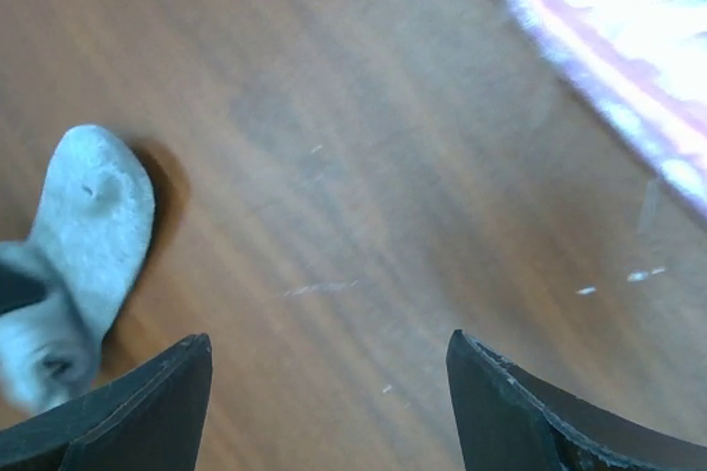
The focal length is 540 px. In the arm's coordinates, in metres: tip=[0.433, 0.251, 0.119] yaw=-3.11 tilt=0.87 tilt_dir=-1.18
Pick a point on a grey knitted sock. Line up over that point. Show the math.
Grey knitted sock: pixel (84, 247)
Spot straight below the gripper: (418, 301)
Error right in the picture ≈ -0.192 m
Error up in the picture ≈ 0.023 m
Picture right, in the arm's axes = (cos(yaw), sin(yaw)) = (cos(-3.11), sin(-3.11)) = (-1.000, -0.032)
Picture up, in the arm's axes = (-sin(yaw), cos(yaw)) = (0.032, -1.000)
Move = error right · picture right + error up · picture up = -0.192 · (-1.000, -0.032) + 0.023 · (0.032, -1.000) = (0.193, -0.017) m
Goal = tip + move = (0.433, 0.251) + (0.193, -0.017) = (0.626, 0.234) m
Length of the move = √(0.193² + (-0.017)²) = 0.194 m
Already lined up (within 0.02 m)? 0.194 ≥ 0.02, so no
